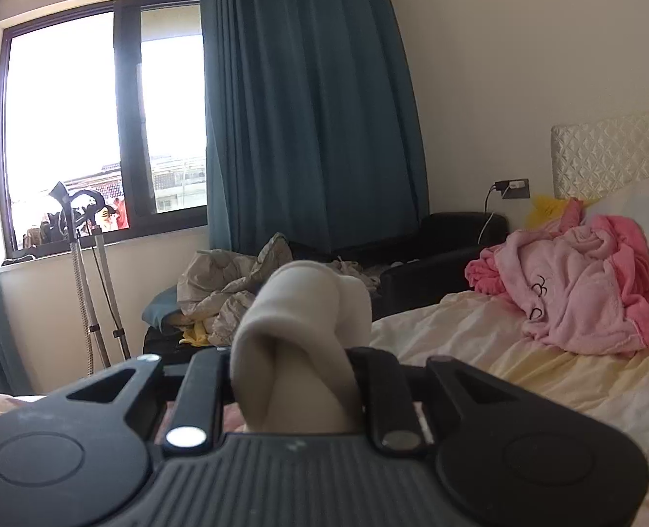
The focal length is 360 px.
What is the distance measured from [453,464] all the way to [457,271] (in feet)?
4.300

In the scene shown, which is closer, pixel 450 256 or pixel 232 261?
pixel 450 256

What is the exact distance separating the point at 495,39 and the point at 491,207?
31.06 inches

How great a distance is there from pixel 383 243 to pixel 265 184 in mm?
704

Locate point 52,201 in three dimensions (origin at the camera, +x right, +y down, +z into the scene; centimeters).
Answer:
(-147.3, -32.3, 155.6)

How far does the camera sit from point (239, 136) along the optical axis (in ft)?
5.283

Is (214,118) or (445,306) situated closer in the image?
(445,306)

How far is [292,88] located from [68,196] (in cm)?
118.0

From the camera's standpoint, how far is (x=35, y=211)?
1526 millimetres

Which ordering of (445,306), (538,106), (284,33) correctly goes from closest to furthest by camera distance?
(445,306)
(538,106)
(284,33)

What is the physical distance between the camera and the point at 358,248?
1.910 m

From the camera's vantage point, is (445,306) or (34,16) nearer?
(445,306)

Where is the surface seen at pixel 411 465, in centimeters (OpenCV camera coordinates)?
(1.5, 3.4, 5.3)

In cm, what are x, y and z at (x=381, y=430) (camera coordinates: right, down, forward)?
(1.1, 3.1, 6.2)

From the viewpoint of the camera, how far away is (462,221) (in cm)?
170.0

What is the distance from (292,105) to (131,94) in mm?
863

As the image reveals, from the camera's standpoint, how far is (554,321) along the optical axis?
1.945 feet

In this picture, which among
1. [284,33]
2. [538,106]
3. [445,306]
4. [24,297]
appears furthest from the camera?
[284,33]

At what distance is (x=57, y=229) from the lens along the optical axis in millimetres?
1588

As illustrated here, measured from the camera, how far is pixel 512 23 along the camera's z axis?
114.8 cm

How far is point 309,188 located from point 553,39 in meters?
1.335

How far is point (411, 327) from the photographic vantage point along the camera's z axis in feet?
2.455

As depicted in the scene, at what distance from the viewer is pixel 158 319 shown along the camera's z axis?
4.397 feet
